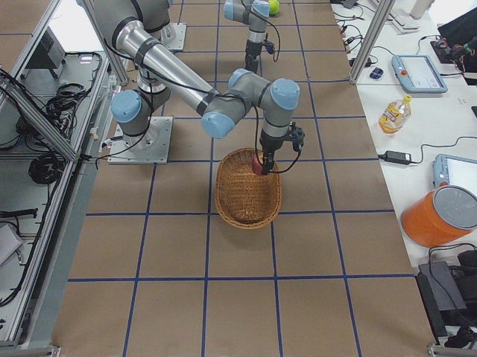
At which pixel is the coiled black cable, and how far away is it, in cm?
(45, 168), 200.7 cm
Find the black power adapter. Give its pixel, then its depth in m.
(392, 156), 1.258 m
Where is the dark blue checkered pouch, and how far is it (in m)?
(376, 74), 1.518 m
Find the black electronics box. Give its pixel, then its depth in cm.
(449, 292), 90.2 cm
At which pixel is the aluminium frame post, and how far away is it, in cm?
(378, 21), 113.4 cm
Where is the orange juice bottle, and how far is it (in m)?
(396, 113), 1.250 m
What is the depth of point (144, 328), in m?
0.87
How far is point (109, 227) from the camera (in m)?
1.03
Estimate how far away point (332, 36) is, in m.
1.60
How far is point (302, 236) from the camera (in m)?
1.01
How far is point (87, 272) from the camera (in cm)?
95.3
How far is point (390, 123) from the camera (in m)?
1.32
